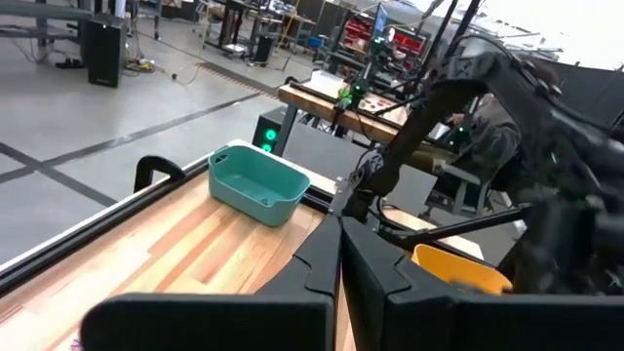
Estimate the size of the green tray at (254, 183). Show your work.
True size: about 21.7 cm
Edges: (208, 157), (296, 205)
Apparent size = sqrt((296 - 208)^2 + (205 - 157)^2) = 100 px
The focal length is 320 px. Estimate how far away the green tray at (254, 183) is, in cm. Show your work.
Depth = focal length * true size / apparent size = 320 * 21.7 / 100 = 69.4 cm
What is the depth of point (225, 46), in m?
5.45
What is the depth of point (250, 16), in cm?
531.5
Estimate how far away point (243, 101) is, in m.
4.02
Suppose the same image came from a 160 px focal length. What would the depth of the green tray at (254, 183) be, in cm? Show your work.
Depth = focal length * true size / apparent size = 160 * 21.7 / 100 = 34.7 cm
